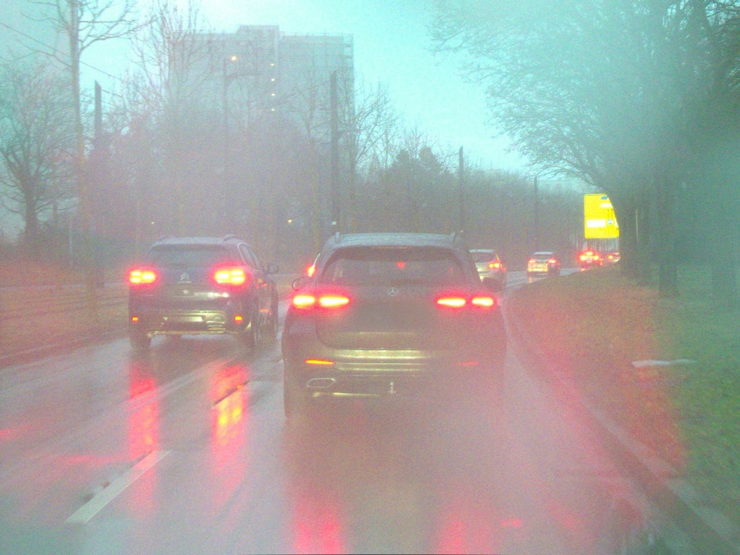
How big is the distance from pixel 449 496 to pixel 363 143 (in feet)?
9.18

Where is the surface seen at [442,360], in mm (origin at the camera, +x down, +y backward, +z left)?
(636, -12256, -558)

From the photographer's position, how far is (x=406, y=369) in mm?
12294

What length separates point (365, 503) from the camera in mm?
12225

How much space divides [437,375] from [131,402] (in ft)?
34.3

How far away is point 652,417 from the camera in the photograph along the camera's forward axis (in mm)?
12313

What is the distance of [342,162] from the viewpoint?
1225 centimetres

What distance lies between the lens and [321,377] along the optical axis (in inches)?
483

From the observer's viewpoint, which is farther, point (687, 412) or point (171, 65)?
point (171, 65)

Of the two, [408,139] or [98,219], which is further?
[98,219]

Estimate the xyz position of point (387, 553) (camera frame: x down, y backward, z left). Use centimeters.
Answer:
(211, -1221, -14)

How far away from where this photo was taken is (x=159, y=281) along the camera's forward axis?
2209cm

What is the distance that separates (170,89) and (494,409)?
2713 centimetres

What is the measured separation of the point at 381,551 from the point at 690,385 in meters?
4.74

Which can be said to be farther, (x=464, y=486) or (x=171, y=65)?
(x=171, y=65)

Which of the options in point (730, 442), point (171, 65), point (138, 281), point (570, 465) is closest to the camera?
point (730, 442)

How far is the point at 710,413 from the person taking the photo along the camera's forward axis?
1264 centimetres

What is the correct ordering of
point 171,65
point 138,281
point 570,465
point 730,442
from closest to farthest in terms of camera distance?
point 730,442 → point 570,465 → point 138,281 → point 171,65

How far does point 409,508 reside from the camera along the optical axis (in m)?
12.2

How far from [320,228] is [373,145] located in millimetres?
760

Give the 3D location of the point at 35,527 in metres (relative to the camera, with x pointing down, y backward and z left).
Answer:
(1.34, -8.56, 1.80)

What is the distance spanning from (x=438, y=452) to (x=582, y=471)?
1.11 metres

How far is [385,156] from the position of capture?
12.2 meters
